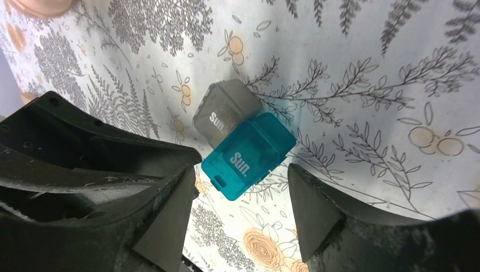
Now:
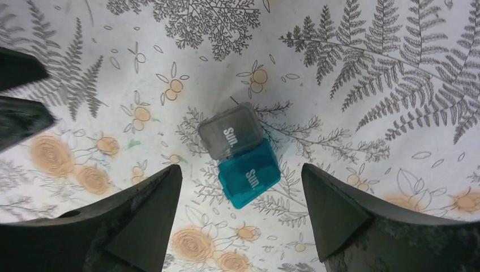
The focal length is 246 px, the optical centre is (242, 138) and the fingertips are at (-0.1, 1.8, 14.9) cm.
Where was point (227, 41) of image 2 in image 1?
[197, 26]
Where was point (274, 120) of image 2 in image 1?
[271, 87]
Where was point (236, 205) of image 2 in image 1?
[229, 197]
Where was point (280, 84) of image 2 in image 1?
[256, 42]
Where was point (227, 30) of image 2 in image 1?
[192, 17]
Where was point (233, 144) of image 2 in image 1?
[221, 129]
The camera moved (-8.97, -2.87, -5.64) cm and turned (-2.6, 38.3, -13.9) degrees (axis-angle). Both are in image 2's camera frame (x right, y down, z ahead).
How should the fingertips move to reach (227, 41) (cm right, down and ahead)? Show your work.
Match in image 1: (197, 26)
Lens distortion: small
Without the rotation = (197, 26) rotated by (2.6, -38.3, 13.9) degrees = (14, -76)
Shift in x = 14 - 227 = -213 px
Pixels from centre = 14 - 242 = -228 px
Depth = (focal length · move right - pixels from centre · move ahead) / shift = (246 · (-8.97) - (-228) · (-5.64)) / (-213) = (-2206.62 - 1285.92) / (-213) = -3492.54 / (-213) = 16.4 cm
Right of the camera = (x - centre x) · depth / focal length = (227 - 242) · 16.4 / 246 = -1.0 cm
Down from the camera = (y - centre y) · depth / focal length = (41 - 138) · 16.4 / 246 = -6.5 cm
Offset = (right, down, depth) - fingertips = (-1.0, -6.5, 16.4) - (-0.1, 1.8, 14.9) = (-0.9, -8.3, 1.5) cm
Would the fingertips close on that exact spot? no
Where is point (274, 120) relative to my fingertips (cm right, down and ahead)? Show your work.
Match in image 1: (271, 87)
Lens distortion: small
Without the rotation = (271, 87) rotated by (2.6, -38.3, 13.9) degrees = (109, 54)
Shift in x = 109 - 274 = -165 px
Pixels from centre = 109 - 242 = -133 px
Depth = (focal length · move right - pixels from centre · move ahead) / shift = (246 · (-8.97) - (-133) · (-5.64)) / (-165) = (-2206.62 - 750.12) / (-165) = -2956.74 / (-165) = 17.9 cm
Right of the camera = (x - centre x) · depth / focal length = (274 - 242) · 17.9 / 246 = 2.3 cm
Down from the camera = (y - centre y) · depth / focal length = (120 - 138) · 17.9 / 246 = -1.3 cm
Offset = (right, down, depth) - fingertips = (2.3, -1.3, 17.9) - (-0.1, 1.8, 14.9) = (2.4, -3.1, 3.0) cm
Would the fingertips close on that exact spot? no
